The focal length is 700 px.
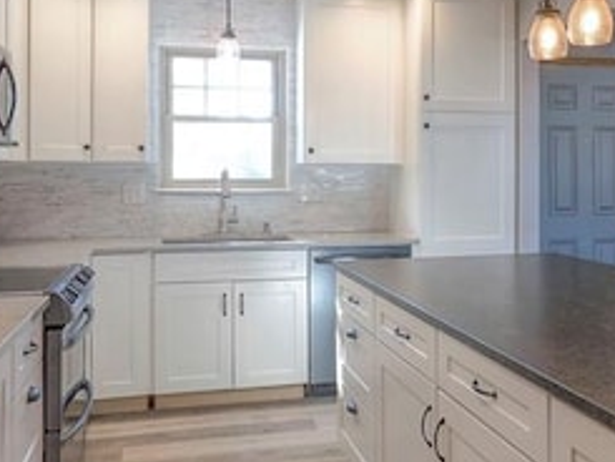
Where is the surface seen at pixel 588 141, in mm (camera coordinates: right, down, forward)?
(1939, -618, 4598)

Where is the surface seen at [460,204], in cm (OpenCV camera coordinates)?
(90, -16, 398)

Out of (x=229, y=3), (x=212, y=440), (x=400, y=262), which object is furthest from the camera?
(x=229, y=3)

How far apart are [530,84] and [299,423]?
229 centimetres

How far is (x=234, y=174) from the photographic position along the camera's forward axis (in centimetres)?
442

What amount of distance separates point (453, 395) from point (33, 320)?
1274mm

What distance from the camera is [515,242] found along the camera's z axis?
13.4 feet

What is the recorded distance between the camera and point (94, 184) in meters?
4.19

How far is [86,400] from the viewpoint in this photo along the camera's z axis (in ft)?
8.87

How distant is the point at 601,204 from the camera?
4.66 m

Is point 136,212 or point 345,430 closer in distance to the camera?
point 345,430

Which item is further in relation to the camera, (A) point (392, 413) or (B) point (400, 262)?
(B) point (400, 262)

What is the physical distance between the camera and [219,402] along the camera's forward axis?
157 inches

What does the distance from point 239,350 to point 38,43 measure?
6.27 ft

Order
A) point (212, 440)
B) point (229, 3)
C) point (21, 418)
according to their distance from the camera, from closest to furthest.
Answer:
point (21, 418)
point (212, 440)
point (229, 3)

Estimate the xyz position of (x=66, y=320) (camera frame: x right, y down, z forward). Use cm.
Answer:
(-76, 27, 236)

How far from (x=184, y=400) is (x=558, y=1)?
2937 millimetres

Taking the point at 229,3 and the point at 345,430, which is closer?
the point at 345,430

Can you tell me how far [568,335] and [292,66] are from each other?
119 inches

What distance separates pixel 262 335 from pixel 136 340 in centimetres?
65

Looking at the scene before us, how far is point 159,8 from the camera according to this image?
4187 mm

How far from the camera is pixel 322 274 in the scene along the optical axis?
155 inches

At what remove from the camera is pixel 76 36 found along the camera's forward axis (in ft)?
12.2
